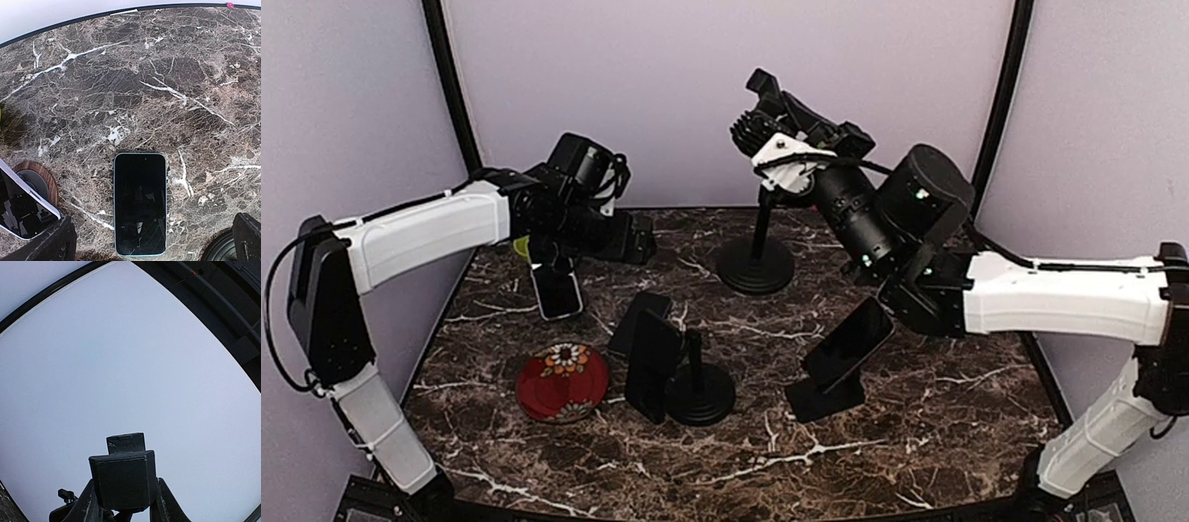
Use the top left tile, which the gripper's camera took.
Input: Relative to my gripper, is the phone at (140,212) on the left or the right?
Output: Going by the photo, left.
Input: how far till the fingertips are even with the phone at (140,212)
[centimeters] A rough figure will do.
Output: The phone at (140,212): 11 centimeters.
